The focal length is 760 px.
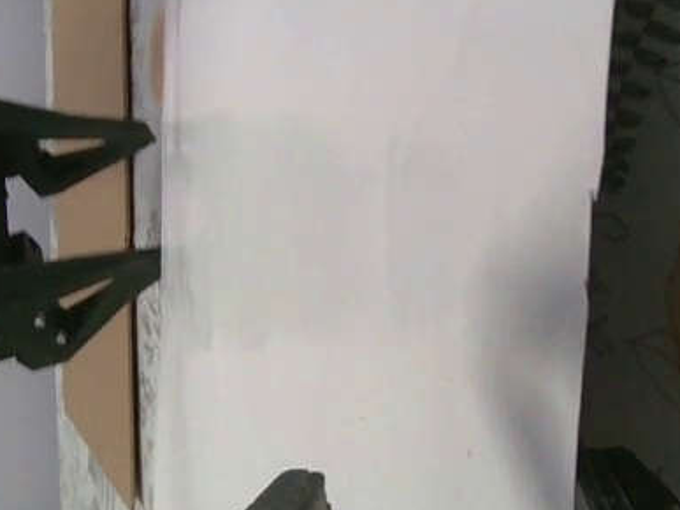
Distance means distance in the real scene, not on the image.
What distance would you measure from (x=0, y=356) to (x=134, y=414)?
0.413 ft

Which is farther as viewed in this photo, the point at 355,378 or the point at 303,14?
the point at 303,14

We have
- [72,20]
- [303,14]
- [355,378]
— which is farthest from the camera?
[72,20]

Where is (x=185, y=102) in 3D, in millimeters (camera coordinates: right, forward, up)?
(-72, 364, 72)

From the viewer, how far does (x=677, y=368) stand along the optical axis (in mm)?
118

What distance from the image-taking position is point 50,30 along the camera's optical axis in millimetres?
808

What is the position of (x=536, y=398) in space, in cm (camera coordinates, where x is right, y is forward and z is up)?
(3.9, 14.5, -2.8)

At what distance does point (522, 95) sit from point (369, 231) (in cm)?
7.0

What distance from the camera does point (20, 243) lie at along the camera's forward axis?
1.300 ft

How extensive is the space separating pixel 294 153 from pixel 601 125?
5.37 inches

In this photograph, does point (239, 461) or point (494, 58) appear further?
point (239, 461)

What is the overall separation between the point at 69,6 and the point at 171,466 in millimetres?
429

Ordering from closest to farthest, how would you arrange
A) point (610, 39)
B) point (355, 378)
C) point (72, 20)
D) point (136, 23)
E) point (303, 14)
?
point (610, 39)
point (355, 378)
point (303, 14)
point (136, 23)
point (72, 20)

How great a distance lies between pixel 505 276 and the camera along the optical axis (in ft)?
0.50

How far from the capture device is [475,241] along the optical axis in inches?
6.39

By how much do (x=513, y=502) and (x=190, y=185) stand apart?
247 millimetres

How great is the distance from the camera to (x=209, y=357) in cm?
34.3

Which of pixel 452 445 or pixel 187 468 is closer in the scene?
pixel 452 445

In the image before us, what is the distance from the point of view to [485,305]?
0.16 meters

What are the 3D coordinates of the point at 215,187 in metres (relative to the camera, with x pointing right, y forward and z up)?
(-0.052, 0.328, 0.029)

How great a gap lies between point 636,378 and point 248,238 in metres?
0.19

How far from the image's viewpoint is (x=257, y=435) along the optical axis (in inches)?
11.41

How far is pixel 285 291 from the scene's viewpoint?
0.853 feet
